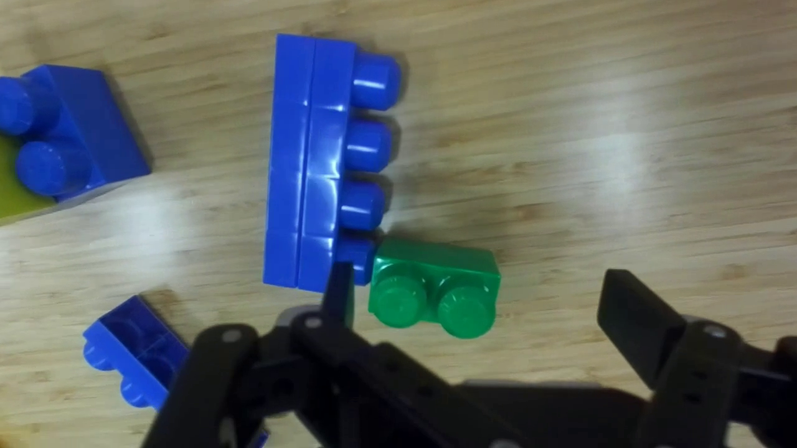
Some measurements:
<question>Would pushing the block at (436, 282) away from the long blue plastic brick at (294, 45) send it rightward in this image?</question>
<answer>yes</answer>
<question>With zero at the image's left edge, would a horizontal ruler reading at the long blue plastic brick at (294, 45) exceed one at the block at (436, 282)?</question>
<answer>no</answer>
